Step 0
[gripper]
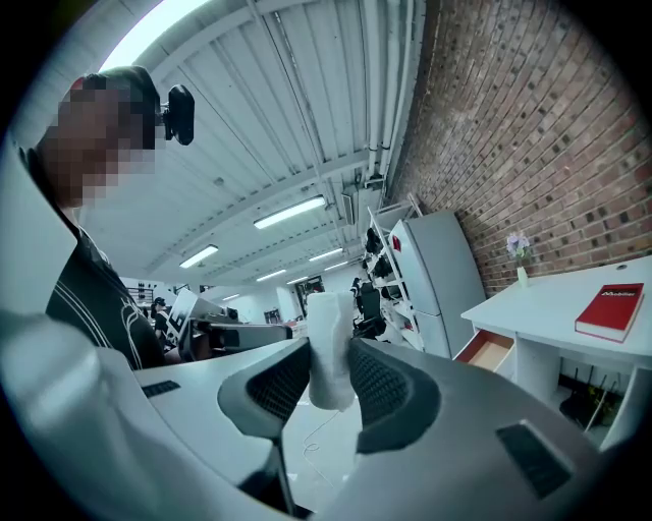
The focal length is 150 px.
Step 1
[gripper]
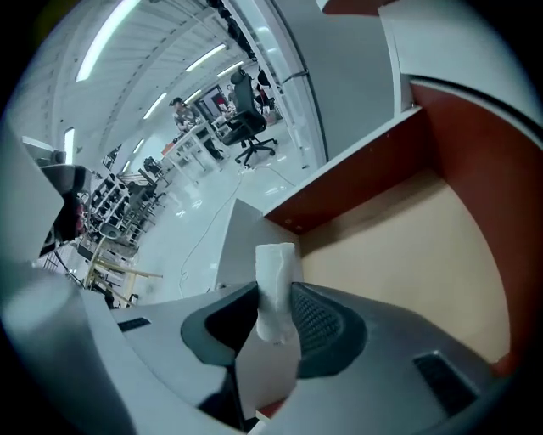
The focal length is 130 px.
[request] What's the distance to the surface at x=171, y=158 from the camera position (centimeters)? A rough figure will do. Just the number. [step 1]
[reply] 186
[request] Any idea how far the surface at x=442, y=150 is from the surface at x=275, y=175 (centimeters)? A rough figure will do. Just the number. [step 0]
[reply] 232
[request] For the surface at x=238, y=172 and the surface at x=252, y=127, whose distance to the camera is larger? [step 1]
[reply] surface at x=238, y=172
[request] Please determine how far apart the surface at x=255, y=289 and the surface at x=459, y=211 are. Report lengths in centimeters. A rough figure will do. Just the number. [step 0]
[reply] 500
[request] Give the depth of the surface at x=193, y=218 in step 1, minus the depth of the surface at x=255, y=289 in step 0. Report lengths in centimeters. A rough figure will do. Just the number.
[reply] -295
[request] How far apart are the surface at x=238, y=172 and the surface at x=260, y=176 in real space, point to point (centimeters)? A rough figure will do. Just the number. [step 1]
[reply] 45
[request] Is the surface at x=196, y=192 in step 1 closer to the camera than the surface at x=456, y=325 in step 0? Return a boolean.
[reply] False
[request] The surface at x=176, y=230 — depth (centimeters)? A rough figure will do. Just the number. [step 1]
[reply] 153
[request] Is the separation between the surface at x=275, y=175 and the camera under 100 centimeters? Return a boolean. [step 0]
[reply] False
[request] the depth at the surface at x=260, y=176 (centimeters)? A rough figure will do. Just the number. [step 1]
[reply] 147
